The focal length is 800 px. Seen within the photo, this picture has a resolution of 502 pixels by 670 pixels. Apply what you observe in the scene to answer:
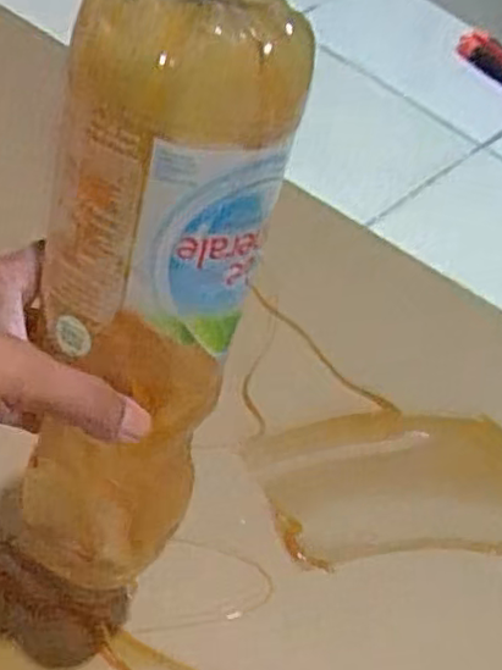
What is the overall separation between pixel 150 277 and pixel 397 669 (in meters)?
0.37

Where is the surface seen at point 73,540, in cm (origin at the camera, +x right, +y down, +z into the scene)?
(-9.1, 10.5, 39.6)

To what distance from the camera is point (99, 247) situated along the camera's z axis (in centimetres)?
29.9

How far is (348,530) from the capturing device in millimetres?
601

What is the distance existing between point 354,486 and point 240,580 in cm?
12.3

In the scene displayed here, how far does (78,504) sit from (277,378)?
32.3 cm

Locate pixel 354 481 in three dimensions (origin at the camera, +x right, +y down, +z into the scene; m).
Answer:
(0.081, 0.116, 0.631)

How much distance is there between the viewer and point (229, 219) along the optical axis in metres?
0.29

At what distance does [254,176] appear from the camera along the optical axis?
0.29 m

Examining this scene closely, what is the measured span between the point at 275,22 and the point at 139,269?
0.10 m

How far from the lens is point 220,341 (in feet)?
1.07

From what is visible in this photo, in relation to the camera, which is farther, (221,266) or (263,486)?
(263,486)

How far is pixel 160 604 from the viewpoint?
545mm

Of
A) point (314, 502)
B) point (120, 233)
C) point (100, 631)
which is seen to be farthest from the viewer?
point (314, 502)

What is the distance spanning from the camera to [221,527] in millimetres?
589

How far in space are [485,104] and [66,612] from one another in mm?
732

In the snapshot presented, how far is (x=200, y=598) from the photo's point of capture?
1.813 ft

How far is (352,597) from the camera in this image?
56.6 cm

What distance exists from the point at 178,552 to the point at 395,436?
205 millimetres

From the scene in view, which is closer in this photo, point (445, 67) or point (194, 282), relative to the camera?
point (194, 282)

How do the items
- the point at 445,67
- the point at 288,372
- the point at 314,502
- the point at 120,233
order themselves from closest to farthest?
1. the point at 120,233
2. the point at 314,502
3. the point at 288,372
4. the point at 445,67

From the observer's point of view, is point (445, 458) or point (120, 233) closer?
point (120, 233)

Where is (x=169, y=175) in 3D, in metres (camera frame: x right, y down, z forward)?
(-0.028, -0.052, 0.274)
